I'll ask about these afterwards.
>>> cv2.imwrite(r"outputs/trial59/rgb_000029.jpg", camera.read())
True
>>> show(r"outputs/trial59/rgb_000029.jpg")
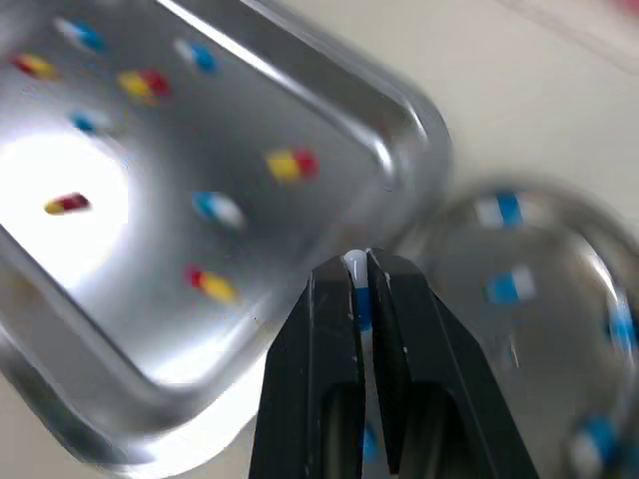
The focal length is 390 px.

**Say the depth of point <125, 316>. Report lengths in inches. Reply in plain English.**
Depth: 6.8 inches.

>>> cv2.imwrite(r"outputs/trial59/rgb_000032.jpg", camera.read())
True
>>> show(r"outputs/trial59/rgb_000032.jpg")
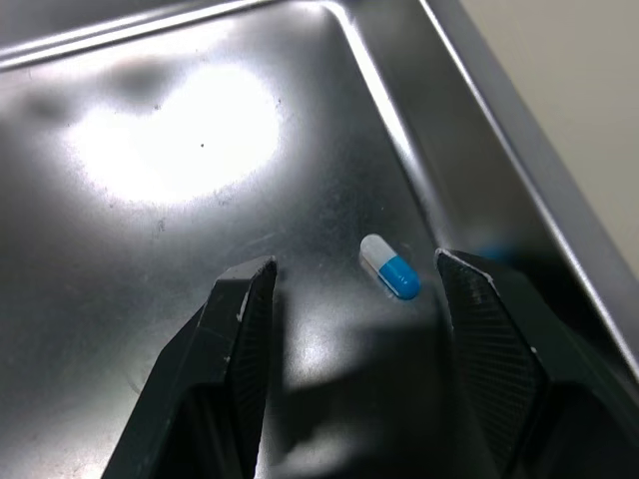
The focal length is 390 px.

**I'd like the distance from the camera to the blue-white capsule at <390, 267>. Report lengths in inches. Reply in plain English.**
Its depth is about 4.1 inches.

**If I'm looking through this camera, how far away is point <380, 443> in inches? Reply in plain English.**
Close to 3.7 inches.

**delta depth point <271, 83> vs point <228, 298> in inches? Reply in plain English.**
About 2.3 inches.

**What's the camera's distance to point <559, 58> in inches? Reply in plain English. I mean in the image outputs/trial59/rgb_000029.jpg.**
8.8 inches from the camera.

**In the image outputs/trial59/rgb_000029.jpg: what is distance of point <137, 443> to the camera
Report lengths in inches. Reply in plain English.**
It's about 5.4 inches away.

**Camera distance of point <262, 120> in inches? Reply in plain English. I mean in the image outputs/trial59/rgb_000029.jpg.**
That's 8.3 inches.

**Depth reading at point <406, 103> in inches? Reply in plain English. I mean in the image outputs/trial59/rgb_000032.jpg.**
Estimated at 4.8 inches.

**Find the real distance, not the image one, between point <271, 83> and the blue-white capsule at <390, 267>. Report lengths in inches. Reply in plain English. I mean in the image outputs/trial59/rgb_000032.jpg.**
~3.1 inches

